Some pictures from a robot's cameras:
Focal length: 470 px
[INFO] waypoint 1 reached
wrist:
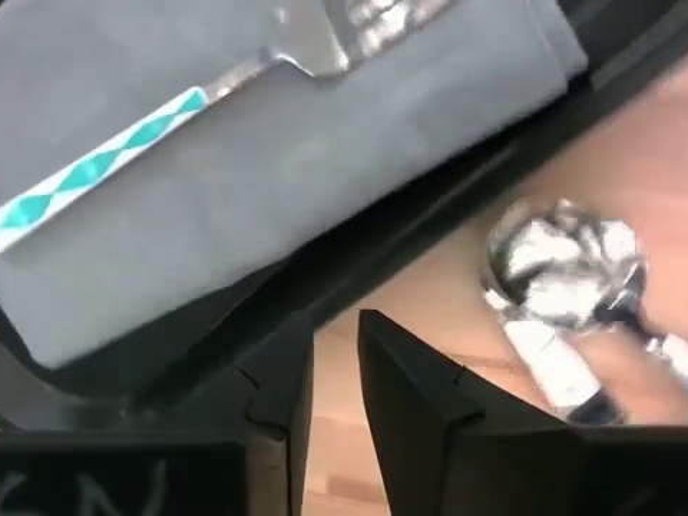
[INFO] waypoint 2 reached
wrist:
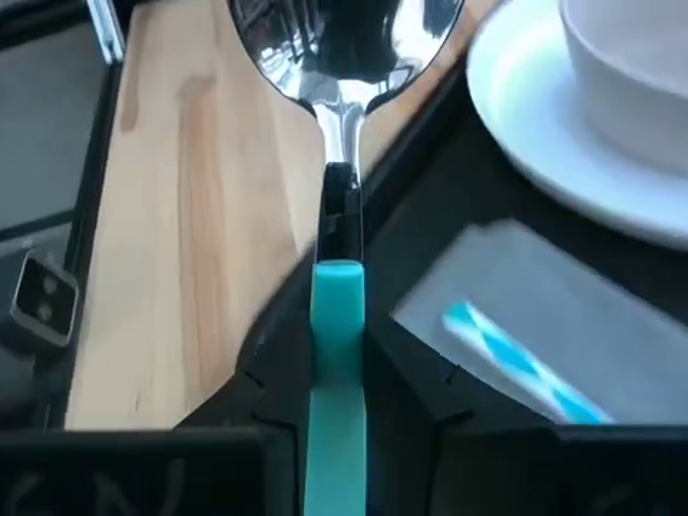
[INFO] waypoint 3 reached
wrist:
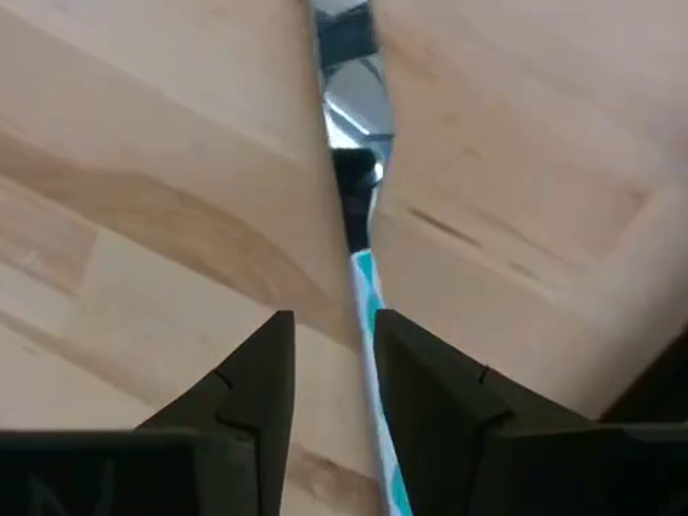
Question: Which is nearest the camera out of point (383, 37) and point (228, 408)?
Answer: Point (228, 408)

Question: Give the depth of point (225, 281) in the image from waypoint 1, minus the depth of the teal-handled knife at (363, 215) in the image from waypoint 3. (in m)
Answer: 0.040 metres

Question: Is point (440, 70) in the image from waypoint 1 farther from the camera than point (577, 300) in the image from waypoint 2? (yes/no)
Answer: No

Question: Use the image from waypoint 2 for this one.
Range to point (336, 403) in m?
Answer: 0.096 metres

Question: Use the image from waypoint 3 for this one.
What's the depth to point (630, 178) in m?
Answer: 0.136 metres

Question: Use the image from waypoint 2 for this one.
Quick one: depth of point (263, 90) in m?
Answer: 0.384 metres

